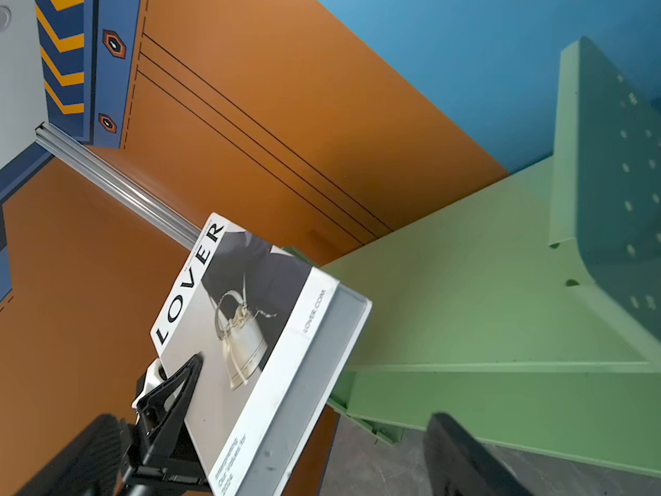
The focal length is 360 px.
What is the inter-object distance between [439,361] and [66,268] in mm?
749

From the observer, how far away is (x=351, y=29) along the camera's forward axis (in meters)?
0.418

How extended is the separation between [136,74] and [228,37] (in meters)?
0.210

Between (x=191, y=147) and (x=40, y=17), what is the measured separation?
0.319m

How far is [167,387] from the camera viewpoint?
1.090 ft

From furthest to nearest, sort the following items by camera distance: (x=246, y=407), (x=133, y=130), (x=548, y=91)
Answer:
(x=133, y=130) → (x=548, y=91) → (x=246, y=407)

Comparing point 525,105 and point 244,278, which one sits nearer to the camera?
point 244,278

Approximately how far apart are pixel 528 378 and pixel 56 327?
79.4cm

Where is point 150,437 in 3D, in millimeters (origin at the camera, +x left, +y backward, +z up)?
(160, -298, -156)

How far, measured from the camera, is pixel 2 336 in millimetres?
588

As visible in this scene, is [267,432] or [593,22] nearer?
[267,432]

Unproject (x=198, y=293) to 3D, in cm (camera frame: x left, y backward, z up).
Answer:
(15.4, -39.1, -4.8)

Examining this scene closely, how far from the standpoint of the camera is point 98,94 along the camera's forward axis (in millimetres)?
608

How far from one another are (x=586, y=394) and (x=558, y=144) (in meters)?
0.267

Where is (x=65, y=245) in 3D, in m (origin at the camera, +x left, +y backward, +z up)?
(0.583, -0.695, 0.005)

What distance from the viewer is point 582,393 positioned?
394 millimetres

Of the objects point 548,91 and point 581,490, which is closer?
point 548,91

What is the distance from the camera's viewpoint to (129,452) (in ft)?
0.975

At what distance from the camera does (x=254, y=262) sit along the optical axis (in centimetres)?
33.4

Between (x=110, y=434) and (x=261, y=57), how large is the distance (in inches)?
19.23

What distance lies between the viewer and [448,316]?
0.356 metres

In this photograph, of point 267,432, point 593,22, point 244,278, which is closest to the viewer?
point 267,432

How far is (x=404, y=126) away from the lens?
496 millimetres
